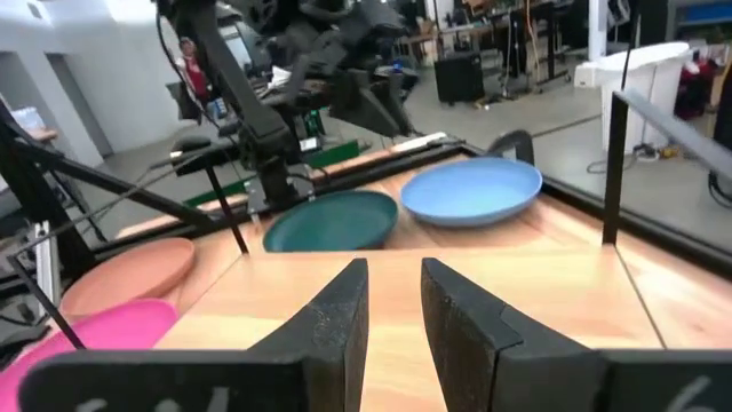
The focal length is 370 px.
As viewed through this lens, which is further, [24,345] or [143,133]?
[143,133]

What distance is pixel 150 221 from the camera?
78.4cm

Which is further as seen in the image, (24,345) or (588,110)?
(588,110)

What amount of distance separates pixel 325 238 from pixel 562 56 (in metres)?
4.28

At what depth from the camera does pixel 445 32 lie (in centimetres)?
415.8

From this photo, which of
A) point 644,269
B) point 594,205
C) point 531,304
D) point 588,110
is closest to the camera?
point 531,304

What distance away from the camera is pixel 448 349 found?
0.269 ft

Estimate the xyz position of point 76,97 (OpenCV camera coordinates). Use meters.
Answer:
(-3.413, -1.307, 4.383)

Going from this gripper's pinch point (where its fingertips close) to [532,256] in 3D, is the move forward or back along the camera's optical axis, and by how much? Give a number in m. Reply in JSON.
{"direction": "forward", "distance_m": 0.234}

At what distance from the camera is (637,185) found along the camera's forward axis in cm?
192.5

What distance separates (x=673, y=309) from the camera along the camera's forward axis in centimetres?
31.1

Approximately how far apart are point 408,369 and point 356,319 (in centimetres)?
22.2

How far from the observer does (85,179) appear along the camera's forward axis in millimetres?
587

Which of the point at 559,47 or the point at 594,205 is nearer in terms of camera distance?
the point at 594,205

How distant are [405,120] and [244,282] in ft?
0.85

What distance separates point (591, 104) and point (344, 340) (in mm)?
3651

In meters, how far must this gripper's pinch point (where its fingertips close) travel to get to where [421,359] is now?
0.20

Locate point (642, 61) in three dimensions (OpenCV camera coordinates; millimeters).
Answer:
(1532, -805, 2025)

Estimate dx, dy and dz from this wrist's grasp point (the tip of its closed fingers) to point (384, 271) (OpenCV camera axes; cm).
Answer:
(1.1, 4.6, 26.8)

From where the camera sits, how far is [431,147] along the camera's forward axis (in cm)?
76.0

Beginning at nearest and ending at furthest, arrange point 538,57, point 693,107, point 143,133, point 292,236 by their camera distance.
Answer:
1. point 292,236
2. point 693,107
3. point 538,57
4. point 143,133

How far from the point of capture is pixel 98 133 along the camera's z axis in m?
4.56

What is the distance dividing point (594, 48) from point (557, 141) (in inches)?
60.77

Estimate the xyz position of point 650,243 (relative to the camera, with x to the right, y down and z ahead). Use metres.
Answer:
(0.297, 0.036, 0.382)

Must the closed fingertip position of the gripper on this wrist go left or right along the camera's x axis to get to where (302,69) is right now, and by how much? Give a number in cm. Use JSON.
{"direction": "left", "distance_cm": 7.4}

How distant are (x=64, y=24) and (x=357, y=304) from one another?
5735 mm

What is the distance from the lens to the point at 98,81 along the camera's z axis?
175.29 inches
